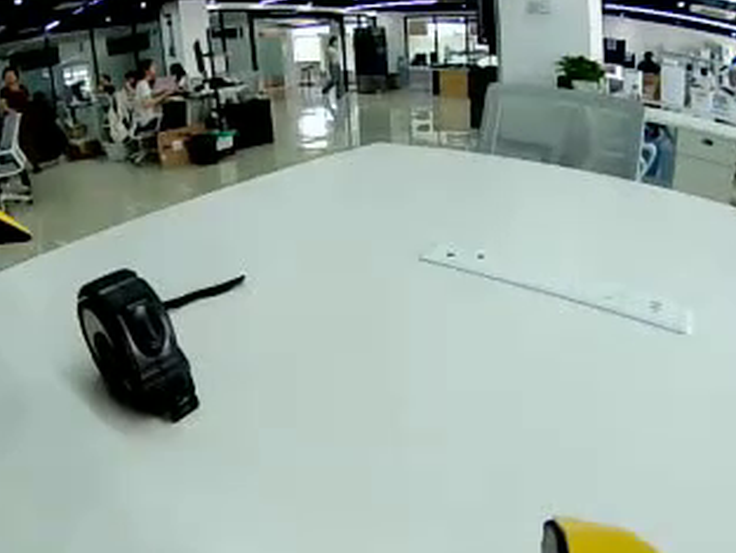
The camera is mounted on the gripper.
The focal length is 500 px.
Given 3 m, is the surface at column 88, row 156 nearer the camera than that?
[1] No
[2] Yes
1

Report the depth value at the surface at column 382, row 450.
[1] 0.28 m
[2] 0.59 m
1

How much extra distance from the camera does the surface at column 175, row 29 have compared with the surface at column 429, row 158?
[1] 8.79 m
[2] 4.52 m
2

Which of the surface at column 186, row 507 or the surface at column 464, row 450 is the shorter distance from the camera?
[1] the surface at column 464, row 450
[2] the surface at column 186, row 507
2

From the camera, how far is the surface at column 664, row 457?
[1] 1.02 m
[2] 0.41 m
[3] 0.26 m
[4] 0.65 m
3

